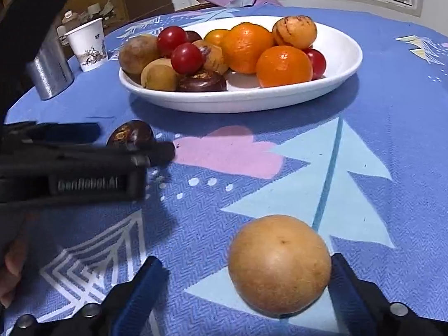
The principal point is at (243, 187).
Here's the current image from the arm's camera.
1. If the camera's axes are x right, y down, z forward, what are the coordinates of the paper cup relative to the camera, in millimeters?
(-261, -250, 301)
